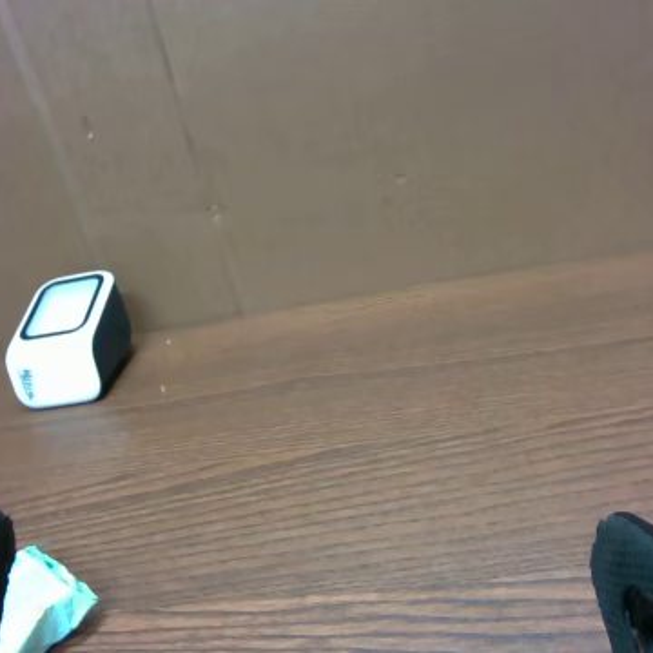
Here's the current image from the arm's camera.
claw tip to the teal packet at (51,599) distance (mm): 272
